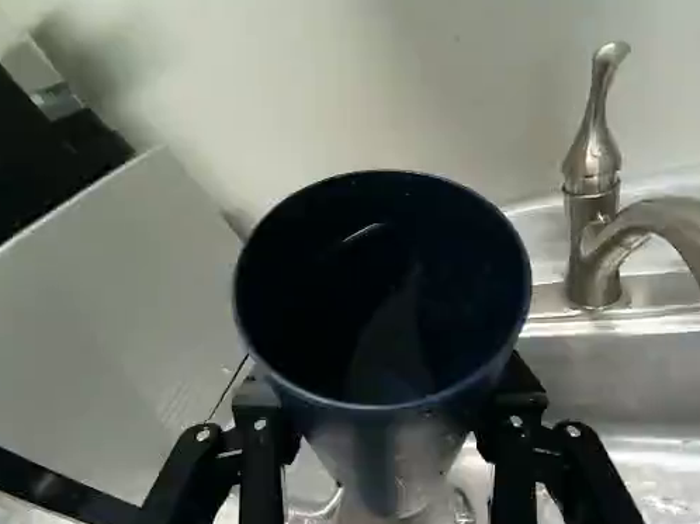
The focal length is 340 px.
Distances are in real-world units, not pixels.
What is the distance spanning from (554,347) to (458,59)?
1.139ft

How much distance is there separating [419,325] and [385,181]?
0.071 metres

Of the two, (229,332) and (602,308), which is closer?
(602,308)

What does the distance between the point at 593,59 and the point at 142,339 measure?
0.510m

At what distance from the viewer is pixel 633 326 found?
12.99 inches

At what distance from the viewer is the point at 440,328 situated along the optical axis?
0.150m

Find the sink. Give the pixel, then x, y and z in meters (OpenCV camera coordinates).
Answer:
(655, 489), at (0.380, 0.285, 0.363)

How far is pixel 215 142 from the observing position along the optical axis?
533 mm

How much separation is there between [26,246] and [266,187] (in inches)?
11.65

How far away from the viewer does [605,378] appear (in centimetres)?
37.3

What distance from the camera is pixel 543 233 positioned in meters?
0.428

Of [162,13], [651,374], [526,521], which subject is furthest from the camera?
[162,13]

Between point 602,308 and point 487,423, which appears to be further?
point 602,308

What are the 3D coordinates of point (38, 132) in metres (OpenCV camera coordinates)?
(-0.329, -0.137, 0.390)

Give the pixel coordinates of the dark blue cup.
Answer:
(387, 409)

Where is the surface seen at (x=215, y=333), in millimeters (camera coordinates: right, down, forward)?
(-189, 103, 495)

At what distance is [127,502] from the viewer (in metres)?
0.369

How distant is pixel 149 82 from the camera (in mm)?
499

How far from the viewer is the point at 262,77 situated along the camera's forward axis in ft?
1.461
